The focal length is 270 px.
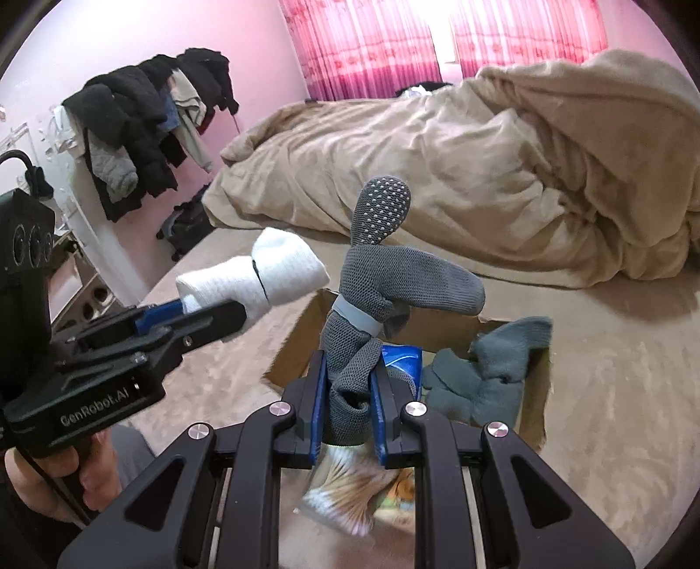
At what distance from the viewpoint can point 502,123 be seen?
0.930 feet

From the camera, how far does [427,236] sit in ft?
1.270

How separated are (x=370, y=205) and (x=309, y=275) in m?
0.062

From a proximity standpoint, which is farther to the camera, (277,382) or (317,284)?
(277,382)

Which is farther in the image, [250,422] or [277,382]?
[277,382]

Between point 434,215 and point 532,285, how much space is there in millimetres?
182

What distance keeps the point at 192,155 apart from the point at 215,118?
1.339ft

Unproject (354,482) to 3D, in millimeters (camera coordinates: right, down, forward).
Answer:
(7, 167, 187)

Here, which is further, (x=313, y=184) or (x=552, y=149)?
(x=313, y=184)

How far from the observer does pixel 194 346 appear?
4.48 inches

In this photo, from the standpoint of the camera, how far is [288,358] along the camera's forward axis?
0.897ft

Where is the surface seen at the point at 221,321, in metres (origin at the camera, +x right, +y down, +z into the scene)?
(-0.065, 0.018, 0.130)

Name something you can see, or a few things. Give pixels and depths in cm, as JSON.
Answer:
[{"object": "rack", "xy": [145, 131], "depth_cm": 81.8}, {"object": "blue packet", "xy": [400, 357], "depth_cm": 26.9}]

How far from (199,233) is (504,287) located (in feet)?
4.877

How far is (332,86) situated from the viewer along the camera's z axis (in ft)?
7.253

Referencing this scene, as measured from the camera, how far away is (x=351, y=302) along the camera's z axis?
11.7 centimetres

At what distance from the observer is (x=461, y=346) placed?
0.849 feet

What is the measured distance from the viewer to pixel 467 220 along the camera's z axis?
33.4 centimetres
